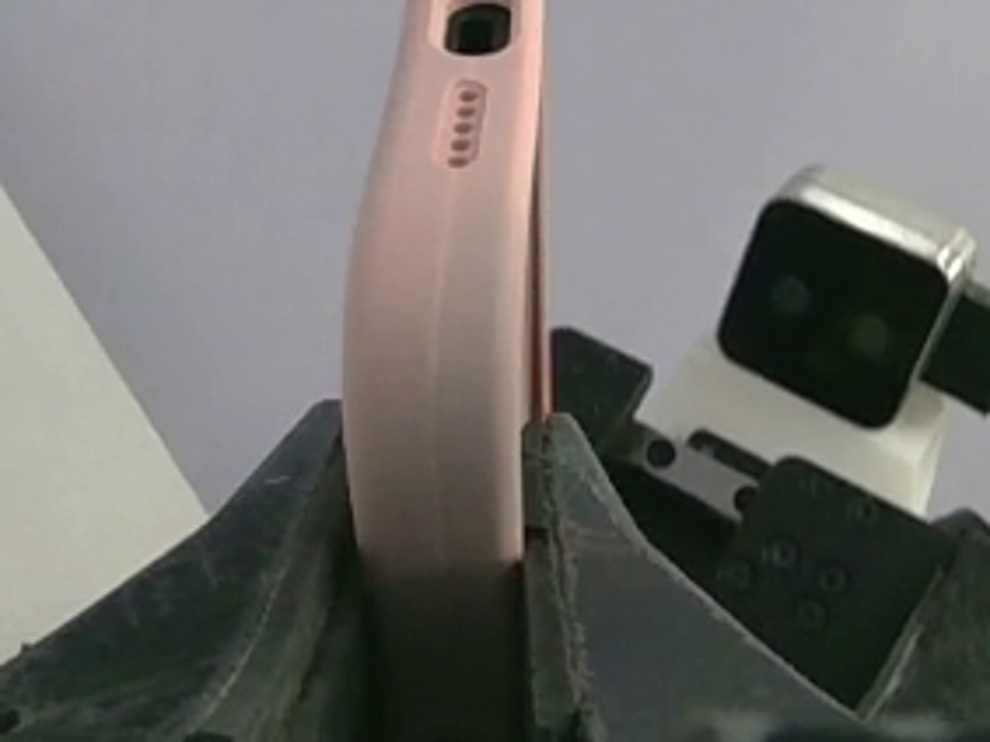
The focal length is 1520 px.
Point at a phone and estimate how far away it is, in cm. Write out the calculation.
Location: (442, 278)
Edges: (351, 488), (522, 488)
Apparent size = 522 − 351 = 171 px
True size ≈ 1.1 cm
Distance = focal length × true size ÷ apparent size = 1520 × 1.1 ÷ 171 = 9.8 cm
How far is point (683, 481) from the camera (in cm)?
29.4
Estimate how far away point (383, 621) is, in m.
0.10
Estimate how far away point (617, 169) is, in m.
0.80
